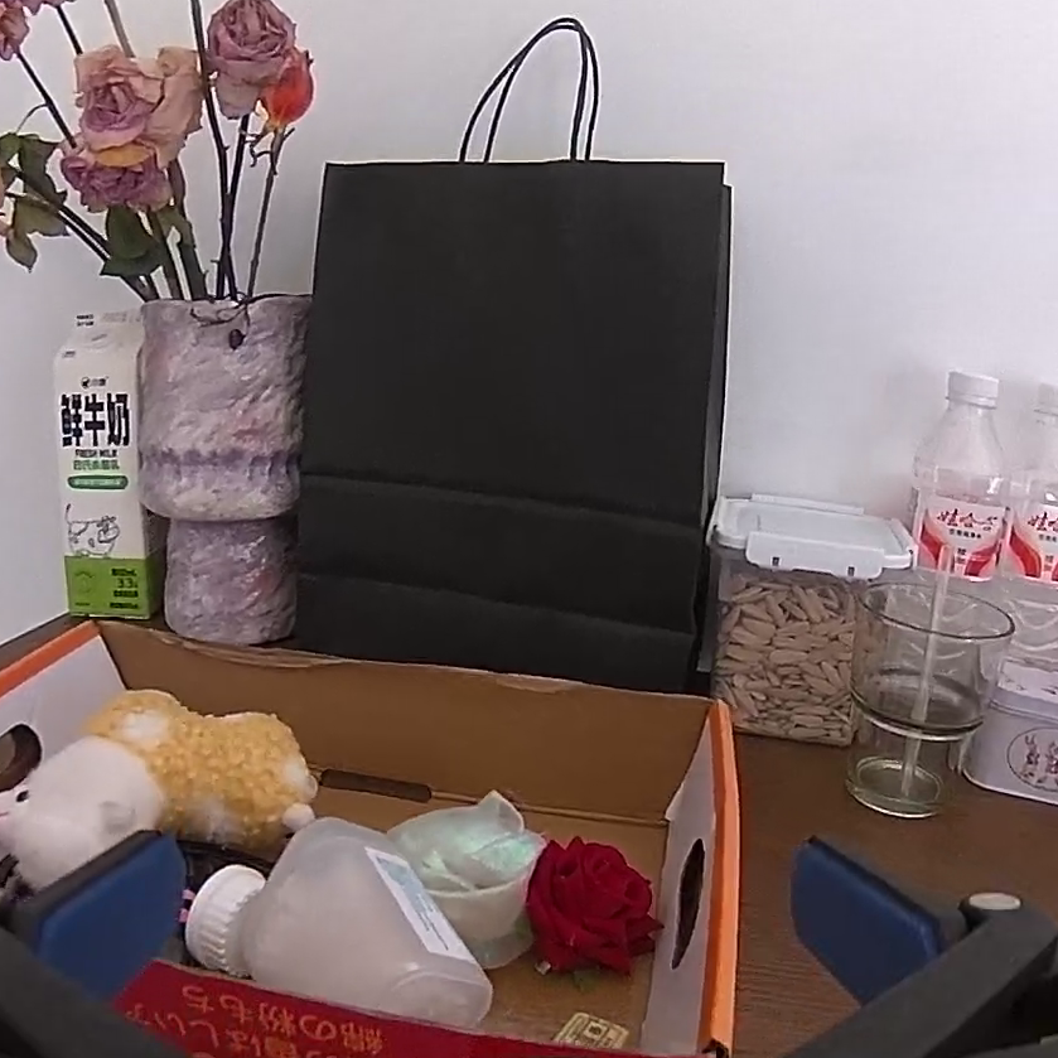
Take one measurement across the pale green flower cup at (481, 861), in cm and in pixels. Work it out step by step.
Real size ≈ 5.5 cm
Opposite edges: (441, 808), (531, 928)
Size in the image = √((531 − 441)² + (928 − 808)²) = 150 px
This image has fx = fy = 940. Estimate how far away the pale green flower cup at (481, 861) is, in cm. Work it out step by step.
Depth = focal length × real size ÷ size in the image = 940 × 5.5 ÷ 150 = 34.5 cm
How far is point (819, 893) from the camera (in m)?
0.12
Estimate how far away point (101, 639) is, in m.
0.47
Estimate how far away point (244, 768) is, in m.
0.36
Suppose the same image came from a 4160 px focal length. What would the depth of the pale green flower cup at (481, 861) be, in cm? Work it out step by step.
Depth = focal length × real size ÷ size in the image = 4160 × 5.5 ÷ 150 = 152.5 cm
